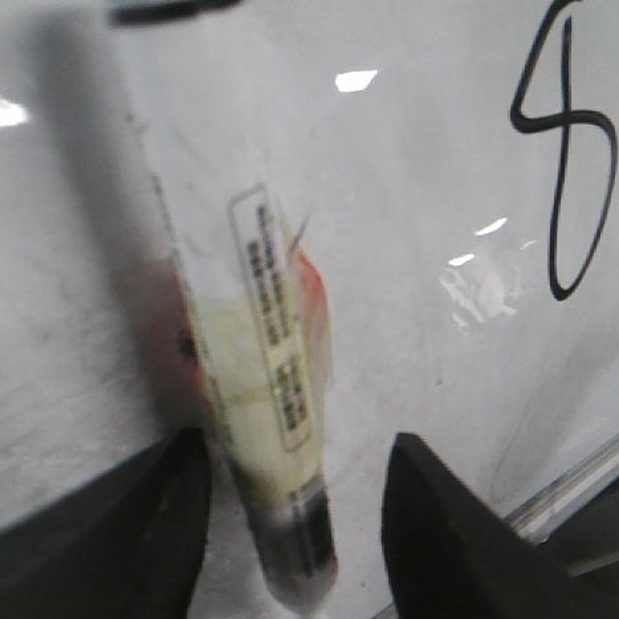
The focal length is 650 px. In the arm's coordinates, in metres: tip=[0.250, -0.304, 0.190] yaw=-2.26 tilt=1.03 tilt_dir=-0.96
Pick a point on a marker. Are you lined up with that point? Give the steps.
Marker: at (271, 452)
Spot straight below the gripper: (259, 501)
Gap right in the image ≈ -0.015 m
Gap up in the image ≈ -0.007 m, after correcting for the viewing angle (in raw pixels, the point is above the landing spot)
Image right, in the arm's axes = (cos(yaw), sin(yaw)) = (cos(-2.26), sin(-2.26)) = (-0.636, -0.772)
Image up, in the arm's axes = (-sin(yaw), cos(yaw)) = (0.772, -0.636)
Move = gap right × image right + gap up × image up = -0.015 × (-0.636, -0.772) + (-0.007) × (0.772, -0.636) = (0.004, 0.016) m
New position = tip + move = (0.250, -0.304) + (0.004, 0.016) = (0.254, -0.288) m
Distance to move = √(0.004² + 0.016²) = 0.016 m
Lined up (within 0.02 m)? 0.016 < 0.02, so yes
